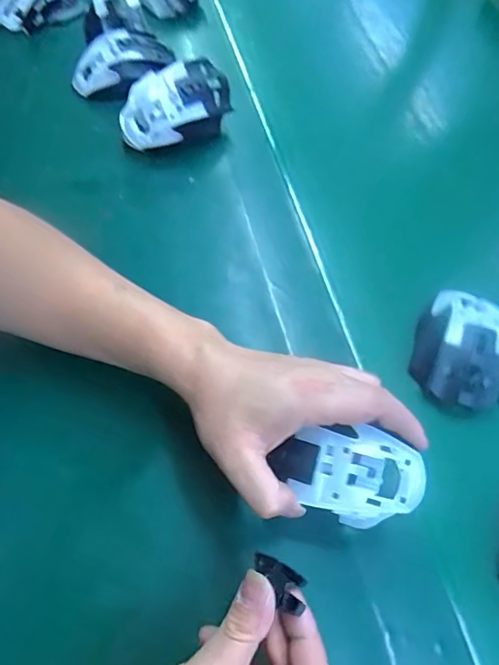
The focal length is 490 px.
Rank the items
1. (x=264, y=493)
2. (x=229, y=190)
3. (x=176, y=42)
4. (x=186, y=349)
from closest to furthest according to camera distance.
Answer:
(x=264, y=493)
(x=186, y=349)
(x=229, y=190)
(x=176, y=42)

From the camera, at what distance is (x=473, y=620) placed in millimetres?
314

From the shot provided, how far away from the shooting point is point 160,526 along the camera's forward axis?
0.322 m

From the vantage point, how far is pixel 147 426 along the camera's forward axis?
356 mm

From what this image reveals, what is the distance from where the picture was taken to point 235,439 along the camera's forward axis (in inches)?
11.53

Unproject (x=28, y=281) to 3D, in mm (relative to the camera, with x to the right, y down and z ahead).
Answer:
(-158, -36, 342)

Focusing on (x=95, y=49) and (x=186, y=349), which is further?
(x=95, y=49)

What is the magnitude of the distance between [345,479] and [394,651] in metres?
0.117

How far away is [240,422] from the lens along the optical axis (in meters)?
0.293

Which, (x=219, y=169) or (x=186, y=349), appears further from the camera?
(x=219, y=169)

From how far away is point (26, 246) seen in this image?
0.344 metres

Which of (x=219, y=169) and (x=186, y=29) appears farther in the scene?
(x=186, y=29)

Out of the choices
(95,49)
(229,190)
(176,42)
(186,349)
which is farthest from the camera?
(176,42)

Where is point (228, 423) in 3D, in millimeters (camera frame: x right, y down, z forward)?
(-13, 56, 295)

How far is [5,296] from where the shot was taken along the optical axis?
345mm

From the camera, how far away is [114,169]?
20.19 inches

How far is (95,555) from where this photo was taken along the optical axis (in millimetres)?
316

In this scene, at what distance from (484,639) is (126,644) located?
231 millimetres

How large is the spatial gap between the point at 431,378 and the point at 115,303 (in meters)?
0.258

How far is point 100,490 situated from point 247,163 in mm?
364

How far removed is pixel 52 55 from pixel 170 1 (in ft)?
0.551

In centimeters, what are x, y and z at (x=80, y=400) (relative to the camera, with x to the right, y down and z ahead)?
(-12.9, 5.2, 36.0)

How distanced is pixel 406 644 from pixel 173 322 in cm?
26.0
